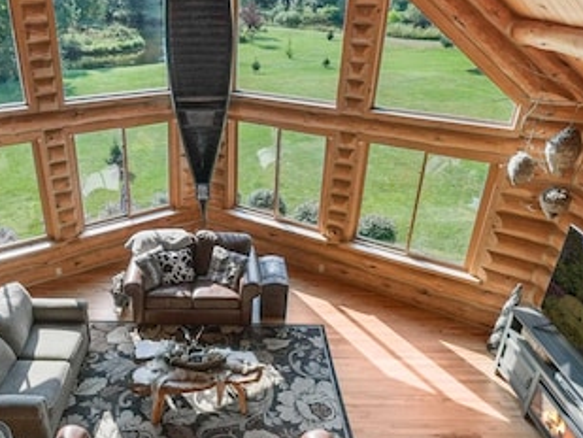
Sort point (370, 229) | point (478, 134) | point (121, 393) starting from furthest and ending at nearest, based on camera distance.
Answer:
1. point (370, 229)
2. point (478, 134)
3. point (121, 393)

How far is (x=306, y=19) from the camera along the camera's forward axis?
6.98 meters

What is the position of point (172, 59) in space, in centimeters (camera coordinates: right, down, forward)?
(-157, -207, 652)

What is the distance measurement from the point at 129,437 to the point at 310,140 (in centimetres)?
468

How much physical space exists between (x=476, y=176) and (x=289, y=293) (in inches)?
112

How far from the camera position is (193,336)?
6.36 metres

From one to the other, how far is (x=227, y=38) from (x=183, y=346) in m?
3.80

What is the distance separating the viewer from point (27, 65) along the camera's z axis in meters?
6.23

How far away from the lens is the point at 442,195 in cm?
717

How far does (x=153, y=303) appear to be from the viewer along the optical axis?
630 cm

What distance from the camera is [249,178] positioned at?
27.0 feet

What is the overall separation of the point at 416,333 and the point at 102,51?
5.58 m

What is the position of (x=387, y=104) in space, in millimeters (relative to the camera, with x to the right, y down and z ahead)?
(1196, -1505, 7025)

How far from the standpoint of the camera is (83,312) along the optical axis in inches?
218

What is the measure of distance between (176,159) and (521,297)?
16.6 ft

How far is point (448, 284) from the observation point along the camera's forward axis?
7244mm

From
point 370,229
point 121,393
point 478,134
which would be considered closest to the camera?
point 121,393

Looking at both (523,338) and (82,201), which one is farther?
(82,201)

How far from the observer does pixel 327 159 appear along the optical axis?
7.46 meters

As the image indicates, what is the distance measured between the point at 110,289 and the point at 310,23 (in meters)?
4.59

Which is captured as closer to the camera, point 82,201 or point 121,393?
point 121,393

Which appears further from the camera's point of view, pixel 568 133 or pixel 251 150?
pixel 251 150

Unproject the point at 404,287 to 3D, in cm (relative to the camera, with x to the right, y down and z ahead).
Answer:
(148, 93, 751)
